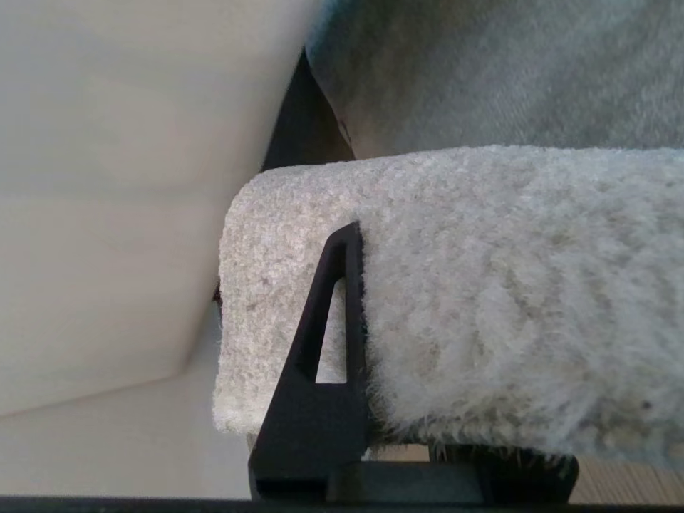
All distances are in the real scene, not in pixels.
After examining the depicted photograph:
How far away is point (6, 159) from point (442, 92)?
0.915 feet

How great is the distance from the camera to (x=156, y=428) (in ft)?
2.14

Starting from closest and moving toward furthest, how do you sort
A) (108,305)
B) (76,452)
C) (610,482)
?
(610,482) → (108,305) → (76,452)

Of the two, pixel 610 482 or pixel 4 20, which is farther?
pixel 610 482

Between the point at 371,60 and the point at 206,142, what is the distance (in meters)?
0.23

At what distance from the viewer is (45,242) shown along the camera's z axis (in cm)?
28.3

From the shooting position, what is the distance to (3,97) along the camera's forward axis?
188 mm

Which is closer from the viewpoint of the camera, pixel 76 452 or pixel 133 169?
pixel 133 169

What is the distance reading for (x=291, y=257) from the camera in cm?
15.8

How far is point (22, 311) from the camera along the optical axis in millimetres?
350

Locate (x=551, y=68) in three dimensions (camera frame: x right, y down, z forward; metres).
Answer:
(0.119, -0.106, 0.254)

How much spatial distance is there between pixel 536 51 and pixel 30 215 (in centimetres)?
30.4

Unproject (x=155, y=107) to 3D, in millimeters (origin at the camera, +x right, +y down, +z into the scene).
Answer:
(-90, -72, 221)

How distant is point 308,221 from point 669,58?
17.7cm

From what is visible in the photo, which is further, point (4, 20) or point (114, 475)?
point (114, 475)

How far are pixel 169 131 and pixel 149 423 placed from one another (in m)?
0.55

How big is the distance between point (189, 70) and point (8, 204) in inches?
4.97

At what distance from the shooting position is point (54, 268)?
0.31 meters

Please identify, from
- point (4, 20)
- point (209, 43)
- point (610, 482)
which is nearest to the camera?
point (4, 20)

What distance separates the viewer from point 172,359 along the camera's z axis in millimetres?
606

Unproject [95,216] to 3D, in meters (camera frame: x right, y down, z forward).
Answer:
(-0.149, -0.024, 0.279)

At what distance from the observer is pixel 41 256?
0.29 metres

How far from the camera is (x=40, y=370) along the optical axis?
477 millimetres
